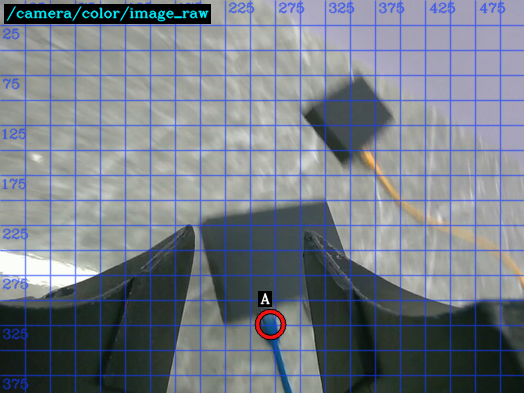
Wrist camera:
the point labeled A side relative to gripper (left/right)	right
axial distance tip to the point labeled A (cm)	2.3
